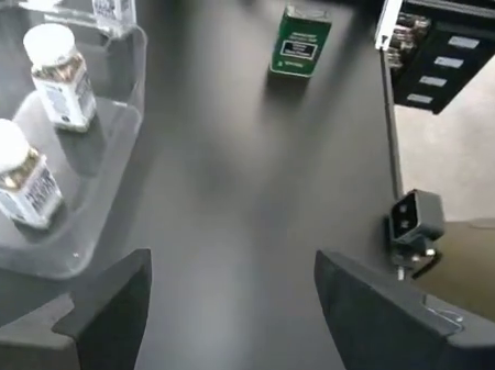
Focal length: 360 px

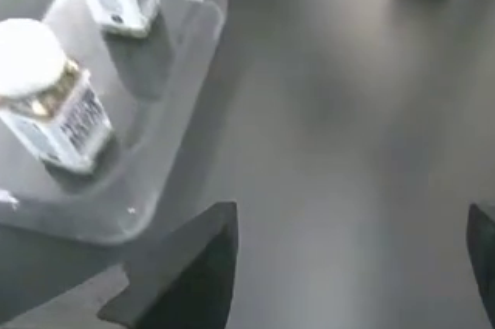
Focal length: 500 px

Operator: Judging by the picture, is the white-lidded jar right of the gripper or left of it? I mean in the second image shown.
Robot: left
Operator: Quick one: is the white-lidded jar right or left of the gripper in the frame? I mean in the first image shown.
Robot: left
